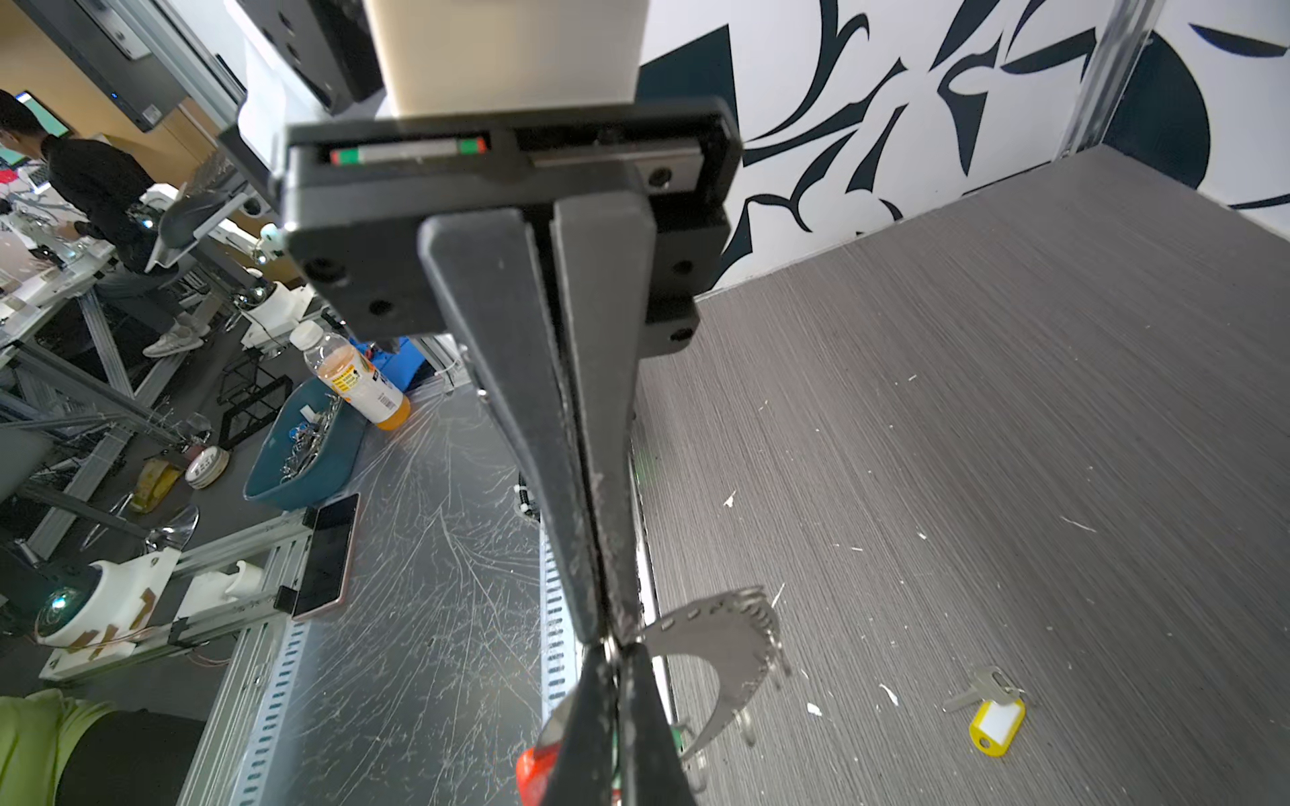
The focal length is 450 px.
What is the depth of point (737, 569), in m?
0.458
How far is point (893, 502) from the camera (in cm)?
44.4
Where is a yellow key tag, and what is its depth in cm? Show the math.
Position in the image: (996, 723)
Opposite edges: (981, 751), (1006, 703)
Span in the image = √((1006 − 981)² + (751 − 703)²) = 54 px
Physical span ≈ 3.8 cm
Depth = focal length × physical span / span in the image = 450 × 3.8 / 54 = 31.7 cm
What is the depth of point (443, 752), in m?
0.449
